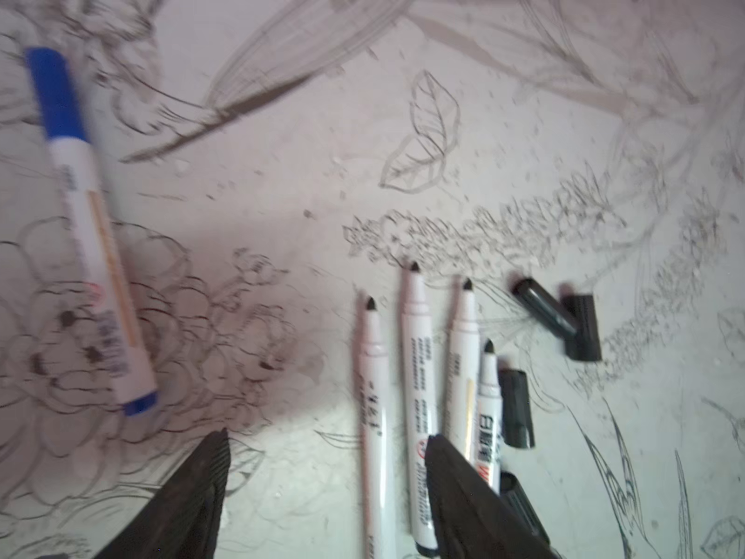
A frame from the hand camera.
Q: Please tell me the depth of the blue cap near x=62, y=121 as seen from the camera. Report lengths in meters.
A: 0.122 m
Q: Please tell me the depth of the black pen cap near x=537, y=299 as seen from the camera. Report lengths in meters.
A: 0.162 m
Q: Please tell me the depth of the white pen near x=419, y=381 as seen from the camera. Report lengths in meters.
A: 0.146 m
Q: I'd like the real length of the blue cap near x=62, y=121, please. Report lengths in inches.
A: 1.3 in
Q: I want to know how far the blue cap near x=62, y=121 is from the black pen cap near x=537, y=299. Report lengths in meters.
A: 0.226 m
